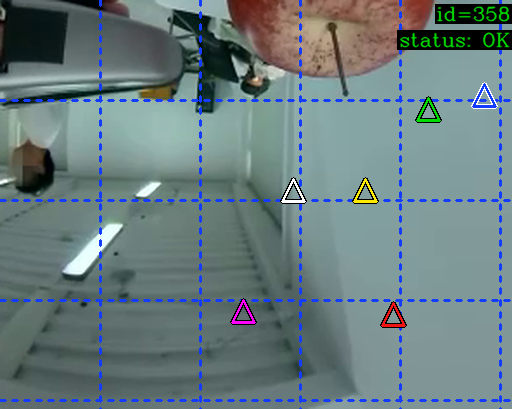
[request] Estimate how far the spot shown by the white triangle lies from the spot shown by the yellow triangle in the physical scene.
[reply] approximately 42.2 inches
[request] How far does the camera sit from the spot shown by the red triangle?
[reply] approximately 34.3 inches
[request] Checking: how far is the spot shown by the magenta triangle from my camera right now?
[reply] approximately 93.5 inches
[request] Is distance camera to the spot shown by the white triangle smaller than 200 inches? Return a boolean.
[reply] true
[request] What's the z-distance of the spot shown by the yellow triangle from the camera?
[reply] approximately 38.9 inches
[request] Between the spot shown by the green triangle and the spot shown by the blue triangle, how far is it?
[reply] approximately 7.6 inches
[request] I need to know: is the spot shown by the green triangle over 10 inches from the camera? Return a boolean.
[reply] true
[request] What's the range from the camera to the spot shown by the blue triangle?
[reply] approximately 15.8 inches
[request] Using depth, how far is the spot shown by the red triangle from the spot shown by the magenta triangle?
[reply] approximately 66.6 inches
